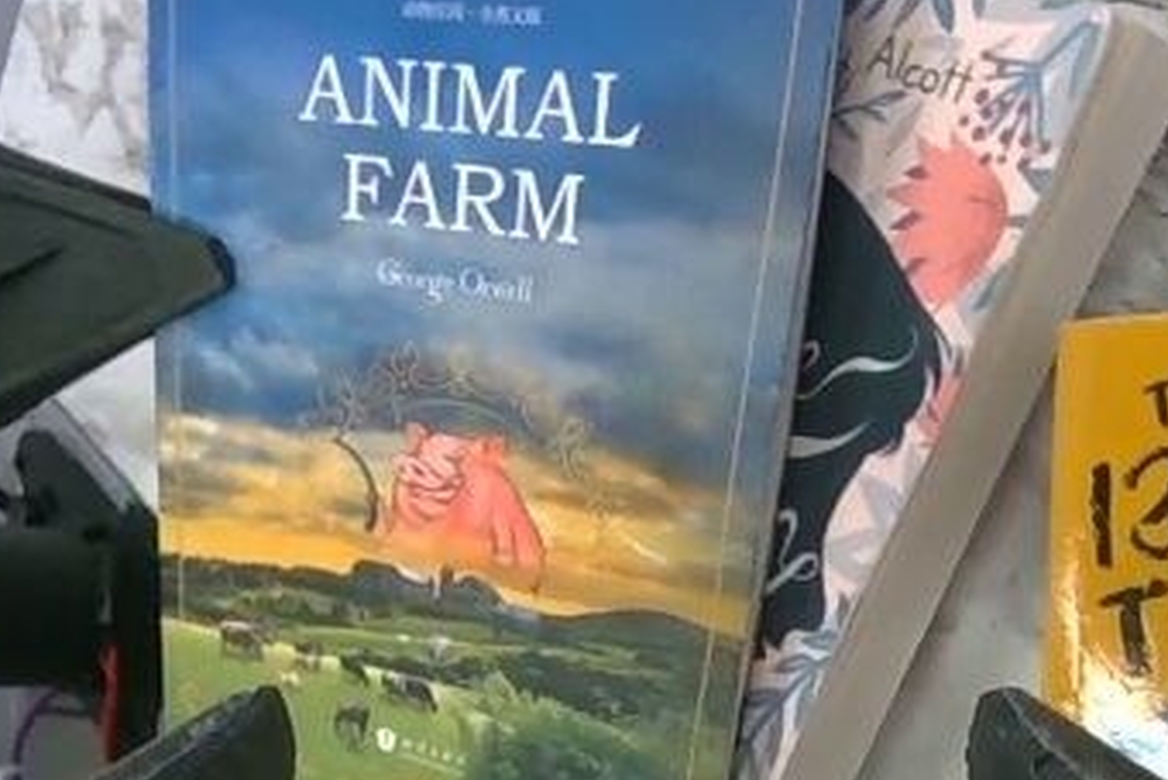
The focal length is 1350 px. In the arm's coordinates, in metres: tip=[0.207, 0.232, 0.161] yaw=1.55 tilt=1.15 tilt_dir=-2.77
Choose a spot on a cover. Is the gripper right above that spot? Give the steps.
Cover: at (967, 70)
Where the gripper would land: (1154, 710)
Offset right in the picture: about -0.004 m
Offset up in the picture: about 0.112 m
Picture right, in the arm's axes = (cos(yaw), sin(yaw)) = (cos(1.55), sin(1.55)) = (0.021, 1.000)
Picture up, in the arm's axes = (-sin(yaw), cos(yaw)) = (-1.000, 0.021)
Move = offset right * picture right + offset up * picture up = -0.004 * (0.021, 1.000) + 0.112 * (-1.000, 0.021) = (-0.112, -0.002) m
New position = tip + move = (0.207, 0.232) + (-0.112, -0.002) = (0.095, 0.230) m
Length of the move = sqrt((-0.112)^2 + (-0.002)^2) = 0.112 m
Lined up (within 0.02 m)? 0.112 >= 0.02, so no
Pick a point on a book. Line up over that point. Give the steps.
Book: at (486, 77)
Where the gripper would land: (1154, 710)
Offset right in the picture: about -0.086 m
Offset up in the picture: about 0.123 m
Picture right, in the arm's axes = (cos(yaw), sin(yaw)) = (cos(1.55), sin(1.55)) = (0.021, 1.000)
Picture up, in the arm's axes = (-sin(yaw), cos(yaw)) = (-1.000, 0.021)
Move = offset right * picture right + offset up * picture up = -0.086 * (0.021, 1.000) + 0.123 * (-1.000, 0.021) = (-0.125, -0.083) m
New position = tip + move = (0.207, 0.232) + (-0.125, -0.083) = (0.082, 0.149) m
Length of the move = sqrt((-0.125)^2 + (-0.083)^2) = 0.150 m
Lined up before the move (within 0.02 m)? 0.150 >= 0.02, so no
